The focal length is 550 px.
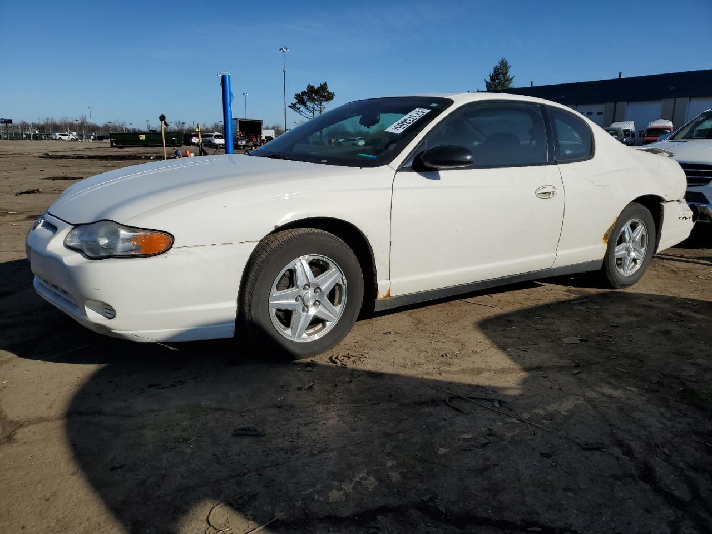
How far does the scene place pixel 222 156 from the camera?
13.4 feet

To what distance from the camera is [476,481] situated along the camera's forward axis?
6.89ft

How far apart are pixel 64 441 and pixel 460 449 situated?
1642 millimetres

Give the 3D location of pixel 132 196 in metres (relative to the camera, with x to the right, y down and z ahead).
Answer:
(-1.18, -0.38, 2.94)

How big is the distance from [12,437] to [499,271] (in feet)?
9.66

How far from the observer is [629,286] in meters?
4.86

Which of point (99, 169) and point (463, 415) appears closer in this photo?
point (463, 415)

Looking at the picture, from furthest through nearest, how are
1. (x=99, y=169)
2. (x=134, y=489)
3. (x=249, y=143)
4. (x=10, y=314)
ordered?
(x=249, y=143), (x=99, y=169), (x=10, y=314), (x=134, y=489)

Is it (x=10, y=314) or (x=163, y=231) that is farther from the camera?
(x=10, y=314)

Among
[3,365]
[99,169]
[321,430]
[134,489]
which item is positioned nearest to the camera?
[134,489]

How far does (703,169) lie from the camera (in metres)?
6.46

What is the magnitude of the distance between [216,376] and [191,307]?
16.7 inches

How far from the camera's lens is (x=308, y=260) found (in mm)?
3029

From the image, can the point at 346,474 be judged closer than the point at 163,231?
Yes

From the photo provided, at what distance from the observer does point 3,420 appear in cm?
246

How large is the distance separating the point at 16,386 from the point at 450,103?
3020mm

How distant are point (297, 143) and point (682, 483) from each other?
10.1 ft

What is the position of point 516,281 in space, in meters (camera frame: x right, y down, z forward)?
(1.15, 0.11, 3.98)

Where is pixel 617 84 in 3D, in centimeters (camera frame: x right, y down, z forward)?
(2331, -1623, 4941)

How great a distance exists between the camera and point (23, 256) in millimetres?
5352

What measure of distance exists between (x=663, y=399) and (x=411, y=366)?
1284 millimetres

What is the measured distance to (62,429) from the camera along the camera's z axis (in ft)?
7.84

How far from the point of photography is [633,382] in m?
2.98
